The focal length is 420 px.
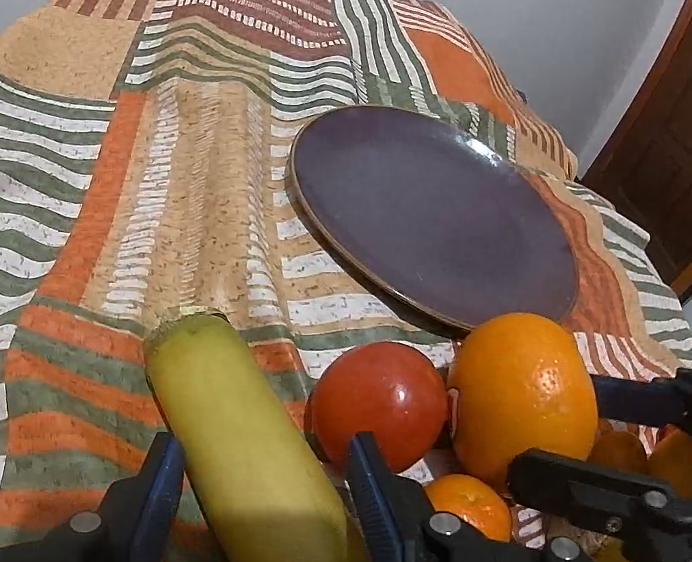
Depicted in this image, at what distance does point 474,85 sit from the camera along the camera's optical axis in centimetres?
45.8

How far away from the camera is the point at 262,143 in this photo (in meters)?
0.244

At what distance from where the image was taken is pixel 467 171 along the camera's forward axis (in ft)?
0.949

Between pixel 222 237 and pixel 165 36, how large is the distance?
22.5cm

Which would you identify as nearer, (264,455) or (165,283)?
(264,455)

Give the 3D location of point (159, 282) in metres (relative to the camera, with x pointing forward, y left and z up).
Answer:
(0.165, 0.078, 0.001)

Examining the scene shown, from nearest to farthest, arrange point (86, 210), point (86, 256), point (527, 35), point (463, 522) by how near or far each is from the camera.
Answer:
point (463, 522) → point (86, 256) → point (86, 210) → point (527, 35)

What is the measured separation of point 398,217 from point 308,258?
0.063m

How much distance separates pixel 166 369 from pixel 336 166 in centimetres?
15.8

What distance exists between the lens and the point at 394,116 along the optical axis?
0.964ft

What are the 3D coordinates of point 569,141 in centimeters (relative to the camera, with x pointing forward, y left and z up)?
(192.5, -121.0, 75.7)

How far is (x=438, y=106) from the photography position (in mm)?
398

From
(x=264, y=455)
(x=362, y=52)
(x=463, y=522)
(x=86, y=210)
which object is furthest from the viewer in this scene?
(x=362, y=52)

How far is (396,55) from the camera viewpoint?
16.96 inches

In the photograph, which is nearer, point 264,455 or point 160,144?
point 264,455

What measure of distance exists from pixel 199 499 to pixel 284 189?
0.166m

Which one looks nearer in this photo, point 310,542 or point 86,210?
point 310,542

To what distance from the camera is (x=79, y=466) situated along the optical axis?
0.091 metres

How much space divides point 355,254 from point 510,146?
1.136 ft

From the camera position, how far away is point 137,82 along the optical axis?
0.254m

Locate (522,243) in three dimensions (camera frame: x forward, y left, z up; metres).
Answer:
(0.258, -0.116, 0.027)

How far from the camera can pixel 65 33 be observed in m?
0.240
